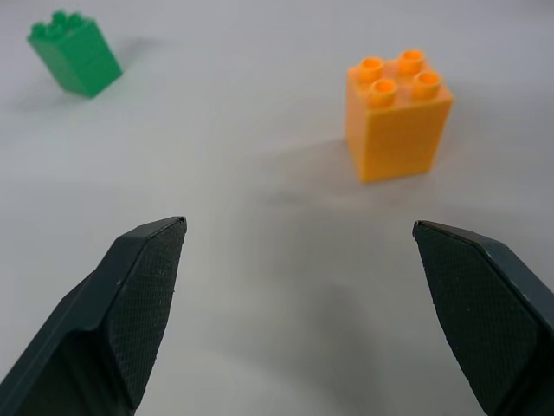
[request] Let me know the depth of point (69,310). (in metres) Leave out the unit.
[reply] 0.059
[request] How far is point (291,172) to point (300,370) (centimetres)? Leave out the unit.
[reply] 8.9
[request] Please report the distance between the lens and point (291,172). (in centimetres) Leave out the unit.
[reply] 16.5
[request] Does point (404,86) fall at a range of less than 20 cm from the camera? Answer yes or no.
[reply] Yes
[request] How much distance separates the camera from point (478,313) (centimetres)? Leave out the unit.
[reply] 7.1
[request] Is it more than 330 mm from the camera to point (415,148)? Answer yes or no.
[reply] No
